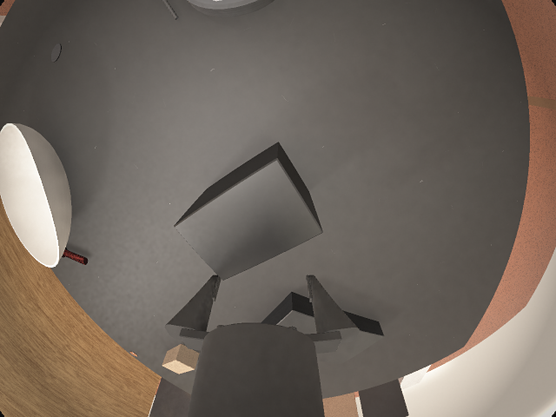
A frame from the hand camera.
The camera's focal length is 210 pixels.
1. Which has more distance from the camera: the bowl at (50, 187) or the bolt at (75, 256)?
the bolt
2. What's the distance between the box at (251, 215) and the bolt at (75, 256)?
roughly 32.3 centimeters
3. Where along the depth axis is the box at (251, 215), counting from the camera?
roughly 11.7 centimeters
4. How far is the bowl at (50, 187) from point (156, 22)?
roughly 18.7 centimeters
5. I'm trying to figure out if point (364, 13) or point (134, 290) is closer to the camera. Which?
point (364, 13)
